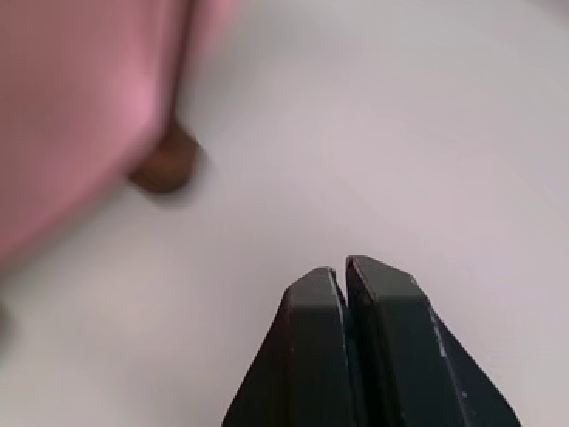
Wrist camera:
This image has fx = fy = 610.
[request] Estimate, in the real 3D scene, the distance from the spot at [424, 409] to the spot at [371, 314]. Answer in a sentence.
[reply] A string stretched from the spot at [424, 409] to the spot at [371, 314] would measure 1.6 centimeters.
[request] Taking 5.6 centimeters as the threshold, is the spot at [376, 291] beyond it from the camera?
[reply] Yes
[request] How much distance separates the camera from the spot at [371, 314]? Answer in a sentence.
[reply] The estimated depth of the spot at [371, 314] from the camera is 7.4 centimeters.
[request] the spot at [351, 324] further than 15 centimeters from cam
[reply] No
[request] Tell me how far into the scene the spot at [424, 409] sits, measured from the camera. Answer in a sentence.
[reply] The distance from the camera to the spot at [424, 409] is 6.1 centimeters.
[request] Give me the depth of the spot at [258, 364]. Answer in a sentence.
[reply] Looking through the camera, the spot at [258, 364] is about 7.3 centimeters away.
